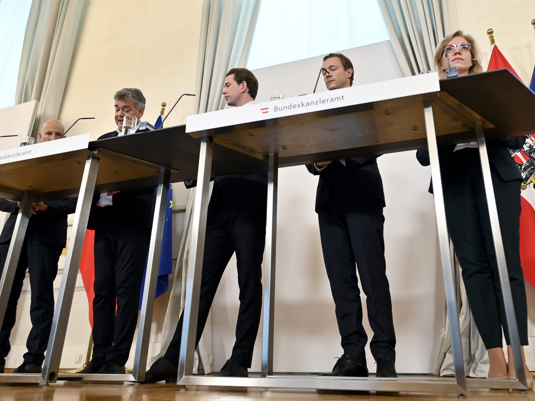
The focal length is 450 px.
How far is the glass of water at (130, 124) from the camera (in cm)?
169.2
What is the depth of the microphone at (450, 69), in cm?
120.0
